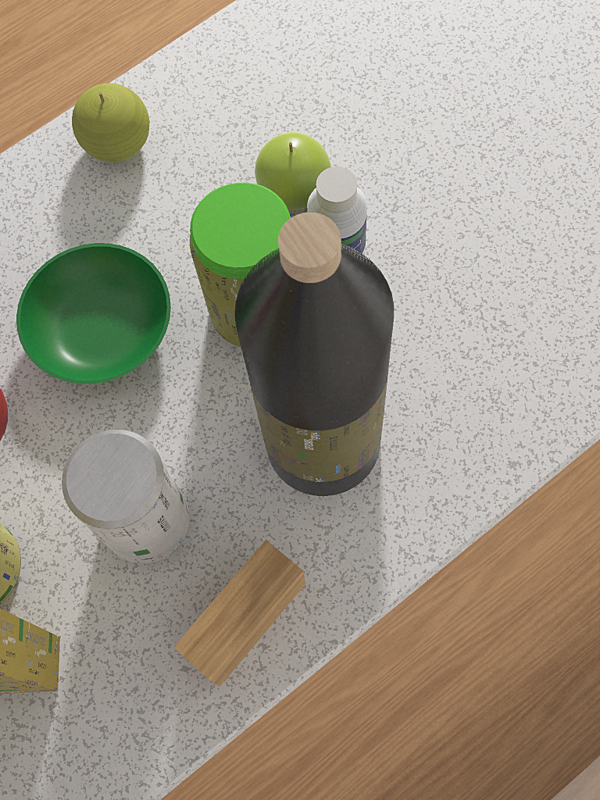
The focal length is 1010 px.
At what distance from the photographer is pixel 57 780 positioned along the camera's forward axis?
0.696m

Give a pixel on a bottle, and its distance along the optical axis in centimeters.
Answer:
(317,355), 52.6 centimeters

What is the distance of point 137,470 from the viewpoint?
643 mm

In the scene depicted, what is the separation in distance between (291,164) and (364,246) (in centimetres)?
8.7

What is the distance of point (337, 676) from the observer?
1.431 m

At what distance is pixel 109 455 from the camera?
2.123 feet

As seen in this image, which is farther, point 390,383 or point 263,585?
point 390,383

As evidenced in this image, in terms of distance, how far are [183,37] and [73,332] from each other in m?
0.302

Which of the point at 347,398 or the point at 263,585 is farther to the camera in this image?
the point at 263,585

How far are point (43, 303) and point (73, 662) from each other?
28.2cm

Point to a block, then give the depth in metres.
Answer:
(241,613), 0.677 metres

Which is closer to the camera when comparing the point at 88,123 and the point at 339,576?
the point at 339,576

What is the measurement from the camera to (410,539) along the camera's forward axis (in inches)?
29.26

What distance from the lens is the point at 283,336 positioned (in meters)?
0.523

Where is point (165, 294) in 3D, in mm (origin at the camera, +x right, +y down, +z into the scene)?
(-105, -83, 788)

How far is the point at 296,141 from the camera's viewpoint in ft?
2.626

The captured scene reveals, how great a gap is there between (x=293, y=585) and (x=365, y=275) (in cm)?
25.7

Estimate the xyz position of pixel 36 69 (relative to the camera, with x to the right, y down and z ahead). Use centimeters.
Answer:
(-47.7, -59.7, 182.0)

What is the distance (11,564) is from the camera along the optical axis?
2.373ft
